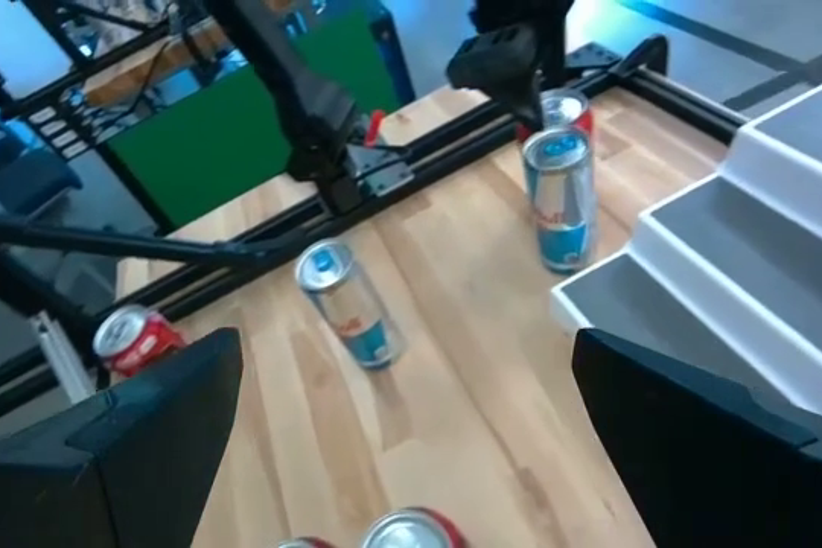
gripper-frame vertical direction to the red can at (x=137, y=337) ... Down.
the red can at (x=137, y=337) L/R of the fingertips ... Left.
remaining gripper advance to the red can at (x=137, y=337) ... 11.8 in.
